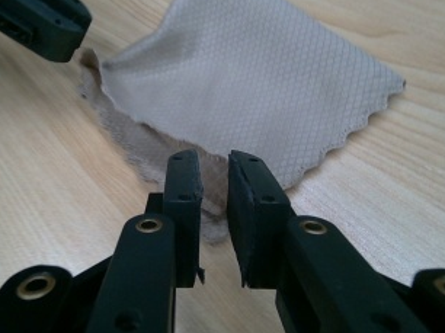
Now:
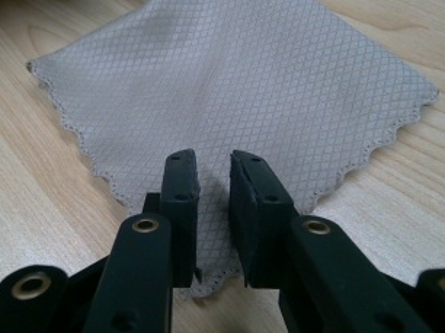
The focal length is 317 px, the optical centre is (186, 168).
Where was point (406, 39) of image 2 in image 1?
[387, 44]
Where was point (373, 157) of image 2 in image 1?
[349, 139]
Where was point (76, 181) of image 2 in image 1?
[112, 164]
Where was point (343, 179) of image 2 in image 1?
[325, 156]
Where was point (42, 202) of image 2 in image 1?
[86, 181]
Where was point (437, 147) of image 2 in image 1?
[408, 131]
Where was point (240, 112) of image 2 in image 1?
[243, 108]
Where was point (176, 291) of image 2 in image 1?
hidden
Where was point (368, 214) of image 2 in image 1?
[347, 185]
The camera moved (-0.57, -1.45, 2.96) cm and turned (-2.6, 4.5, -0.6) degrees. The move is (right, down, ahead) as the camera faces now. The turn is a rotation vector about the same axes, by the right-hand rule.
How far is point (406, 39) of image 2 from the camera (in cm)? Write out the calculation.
Same point in image 1: (387, 44)
Lens distortion: small
Without the rotation = (387, 44) rotated by (2.6, -4.5, 0.6) degrees = (358, 35)
Parallax in x = 358 − 406 = -48 px
Pixels from centre = 358 − 186 = 172 px
Depth = (focal length × move right − pixels from centre × move ahead) / parallax = (317 × (-0.57) − 172 × 2.96) / (-48) = (-180.69 − 509.12) / (-48) = -689.81 / (-48) = 14.4 cm
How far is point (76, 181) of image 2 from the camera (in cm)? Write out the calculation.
Same point in image 1: (112, 164)
Lens distortion: small
Without the rotation = (112, 164) rotated by (2.6, -4.5, 0.6) degrees = (85, 148)
Parallax in y = 148 − 181 = -33 px
Pixels from centre = 148 − 168 = -20 px
Depth = (focal length × move down − pixels from centre × move ahead) / parallax = (317 × (-1.45) − (-20) × 2.96) / (-33) = (-459.65 − (-59.2)) / (-33) = -400.45 / (-33) = 12.1 cm
